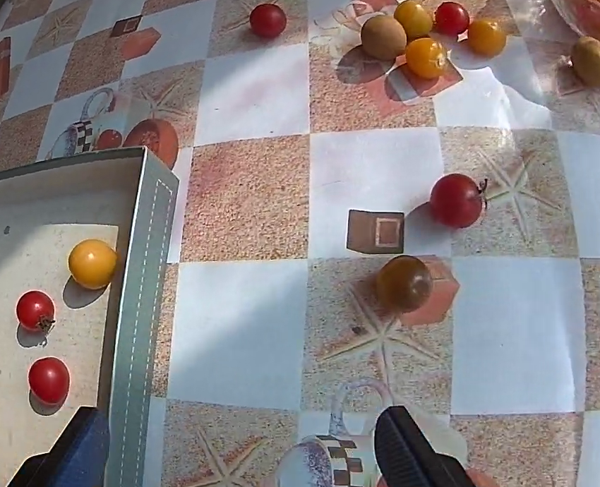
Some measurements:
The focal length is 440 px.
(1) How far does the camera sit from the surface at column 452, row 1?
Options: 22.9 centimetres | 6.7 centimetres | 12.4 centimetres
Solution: 22.9 centimetres
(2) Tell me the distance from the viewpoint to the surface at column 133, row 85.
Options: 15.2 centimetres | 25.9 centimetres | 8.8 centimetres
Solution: 25.9 centimetres
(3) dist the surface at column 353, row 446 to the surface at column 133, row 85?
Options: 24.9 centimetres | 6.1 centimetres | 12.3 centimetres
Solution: 24.9 centimetres
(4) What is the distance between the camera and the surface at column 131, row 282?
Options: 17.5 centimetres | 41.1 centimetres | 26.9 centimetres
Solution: 17.5 centimetres
